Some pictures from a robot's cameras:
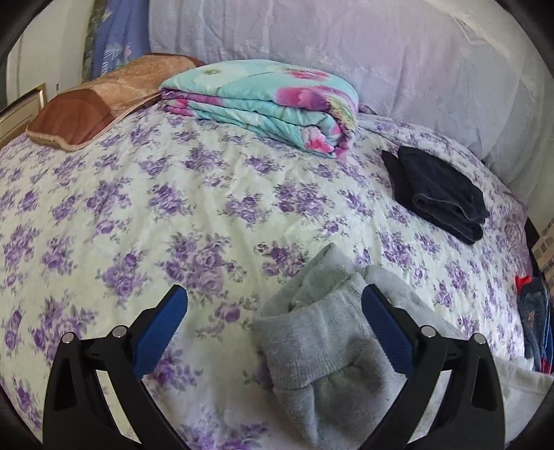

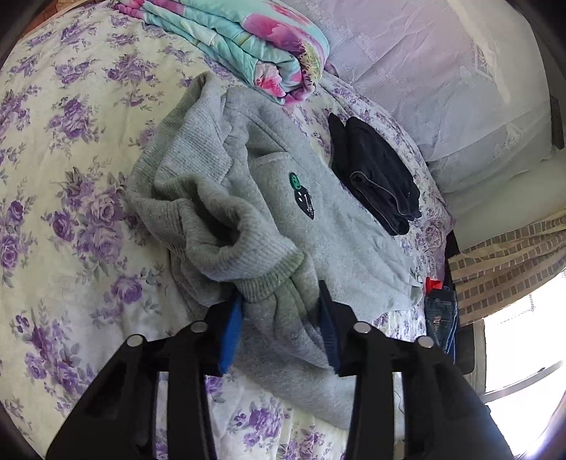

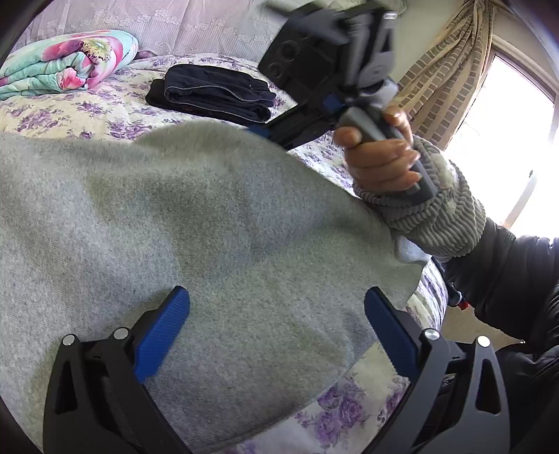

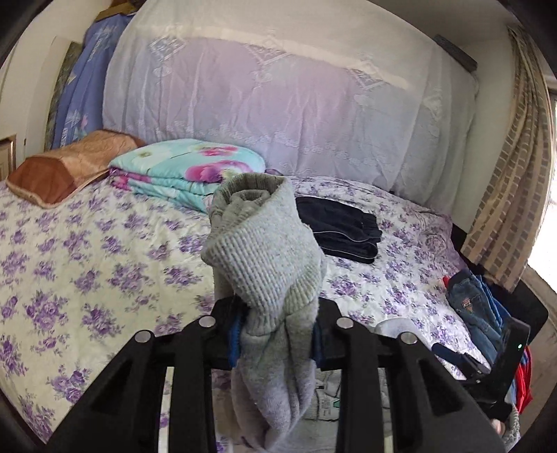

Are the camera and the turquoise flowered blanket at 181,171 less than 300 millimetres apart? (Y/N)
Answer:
N
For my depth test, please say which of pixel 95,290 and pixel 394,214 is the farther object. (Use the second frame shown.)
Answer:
pixel 394,214
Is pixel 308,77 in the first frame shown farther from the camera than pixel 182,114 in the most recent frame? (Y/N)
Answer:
N
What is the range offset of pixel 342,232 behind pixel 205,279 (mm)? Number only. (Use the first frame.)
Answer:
72
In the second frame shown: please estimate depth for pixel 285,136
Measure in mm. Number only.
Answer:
205
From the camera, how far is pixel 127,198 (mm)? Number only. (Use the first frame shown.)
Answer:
207
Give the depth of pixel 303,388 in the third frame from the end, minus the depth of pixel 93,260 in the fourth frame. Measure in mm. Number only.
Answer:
-114
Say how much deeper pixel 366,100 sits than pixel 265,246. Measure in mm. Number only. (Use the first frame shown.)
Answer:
392
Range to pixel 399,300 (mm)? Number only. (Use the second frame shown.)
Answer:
356
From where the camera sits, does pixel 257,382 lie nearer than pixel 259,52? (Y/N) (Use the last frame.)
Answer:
Y
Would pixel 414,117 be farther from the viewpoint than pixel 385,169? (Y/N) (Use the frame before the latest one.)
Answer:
Y
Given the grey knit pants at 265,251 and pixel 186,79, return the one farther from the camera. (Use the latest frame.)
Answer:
pixel 186,79
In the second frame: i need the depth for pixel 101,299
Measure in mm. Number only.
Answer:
91
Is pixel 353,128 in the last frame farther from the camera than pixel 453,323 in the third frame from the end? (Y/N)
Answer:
Y
